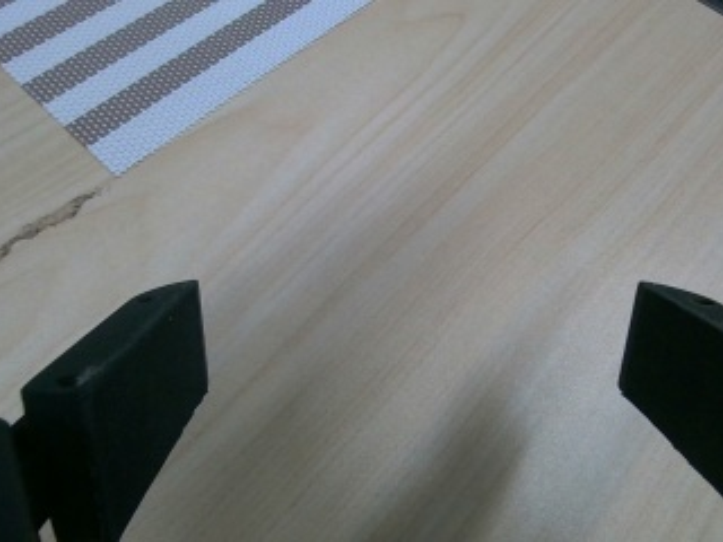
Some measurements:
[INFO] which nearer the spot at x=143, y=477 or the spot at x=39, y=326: the spot at x=143, y=477
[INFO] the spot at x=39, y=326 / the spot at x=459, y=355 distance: 109 mm
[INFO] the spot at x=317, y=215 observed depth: 145 mm
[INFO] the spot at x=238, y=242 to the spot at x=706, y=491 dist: 139 mm
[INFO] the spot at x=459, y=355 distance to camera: 131 mm
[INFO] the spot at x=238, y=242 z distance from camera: 140 mm
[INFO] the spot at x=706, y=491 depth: 121 mm
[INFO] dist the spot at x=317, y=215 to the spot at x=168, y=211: 43 mm
